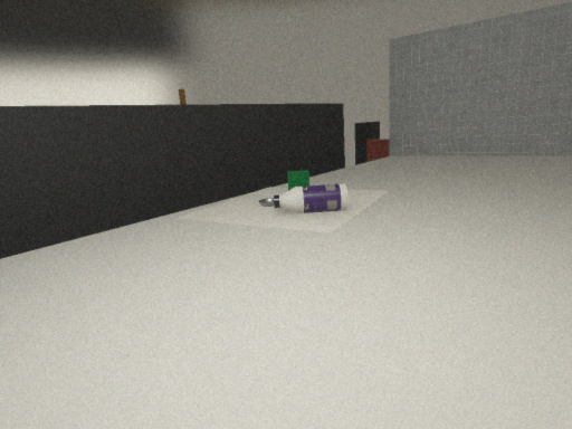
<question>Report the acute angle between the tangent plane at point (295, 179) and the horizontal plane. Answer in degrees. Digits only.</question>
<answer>89</answer>
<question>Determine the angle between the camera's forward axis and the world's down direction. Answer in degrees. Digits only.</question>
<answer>76</answer>
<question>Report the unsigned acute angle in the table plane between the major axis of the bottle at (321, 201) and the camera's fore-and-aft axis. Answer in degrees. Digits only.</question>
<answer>90</answer>
